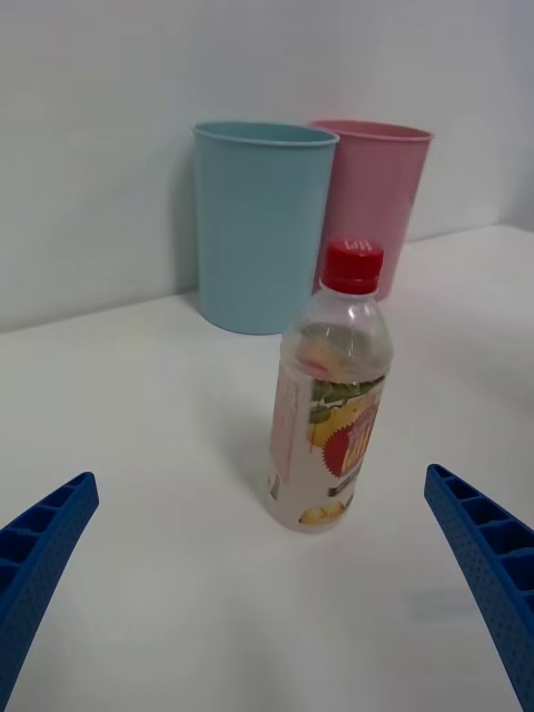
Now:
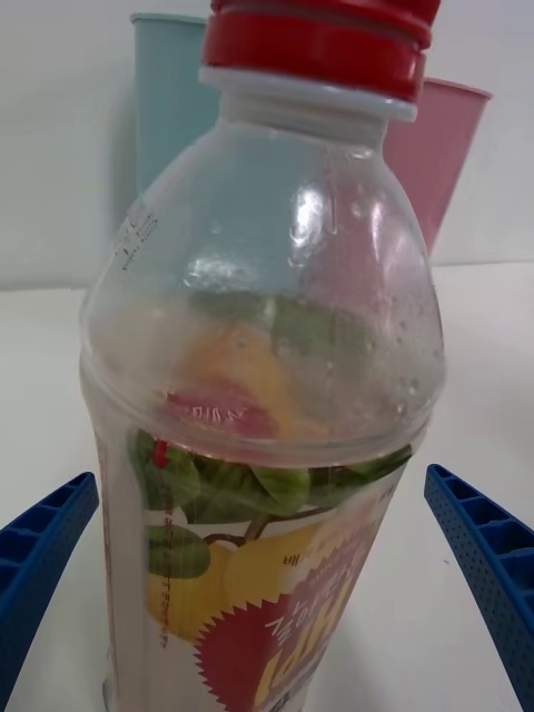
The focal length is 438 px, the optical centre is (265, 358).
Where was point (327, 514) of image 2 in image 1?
[363, 395]
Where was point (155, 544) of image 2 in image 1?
[313, 412]
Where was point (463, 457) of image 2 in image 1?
[427, 385]
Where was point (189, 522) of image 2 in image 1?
[325, 403]
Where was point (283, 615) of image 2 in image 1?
[351, 431]
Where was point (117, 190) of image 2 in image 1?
[172, 228]
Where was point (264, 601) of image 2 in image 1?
[346, 425]
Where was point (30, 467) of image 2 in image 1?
[181, 418]
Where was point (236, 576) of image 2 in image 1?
[338, 418]
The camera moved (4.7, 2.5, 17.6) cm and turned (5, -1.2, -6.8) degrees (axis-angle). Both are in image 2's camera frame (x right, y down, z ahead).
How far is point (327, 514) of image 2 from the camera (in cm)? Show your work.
Match in image 1: (363, 395)
Lens distortion: small
Without the rotation = (363, 395) rotated by (-5, 1.2, 6.8) degrees = (366, 446)
Parallax in y = 446 - 514 = -68 px
Pixels from centre = 446 - 358 = 88 px
Depth = (focal length × move down - pixels from centre × move ahead) / parallax = (438 × 2.5 - 88 × 17.6) / (-68) = (1095 - 1548.8) / (-68) = -453.8 / (-68) = 6.7 cm
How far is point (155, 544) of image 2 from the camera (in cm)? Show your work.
Match in image 1: (313, 412)
Lens distortion: small
Without the rotation = (313, 412) rotated by (-5, 1.2, 6.8) degrees = (314, 457)
Parallax in x = 314 - 155 = 159 px
Pixels from centre = 314 - 265 = 49 px
Depth = (focal length × move right - pixels from centre × move ahead) / parallax = (438 × 4.7 - 49 × 17.6) / 159 = (2058.6 - 862.4) / 159 = 1196.2 / 159 = 7.5 cm
